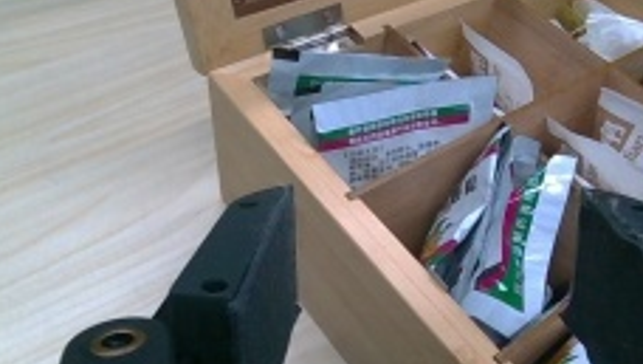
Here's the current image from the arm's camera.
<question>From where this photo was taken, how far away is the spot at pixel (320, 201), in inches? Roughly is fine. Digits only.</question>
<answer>8</answer>
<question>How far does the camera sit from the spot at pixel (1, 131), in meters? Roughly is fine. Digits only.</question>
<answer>0.32</answer>
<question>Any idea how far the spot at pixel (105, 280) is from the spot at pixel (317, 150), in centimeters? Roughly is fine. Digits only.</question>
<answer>11</answer>
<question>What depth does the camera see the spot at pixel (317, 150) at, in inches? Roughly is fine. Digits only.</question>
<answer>8</answer>
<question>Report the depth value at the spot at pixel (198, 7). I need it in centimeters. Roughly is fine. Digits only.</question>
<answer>23</answer>
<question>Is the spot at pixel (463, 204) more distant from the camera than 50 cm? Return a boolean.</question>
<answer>false</answer>
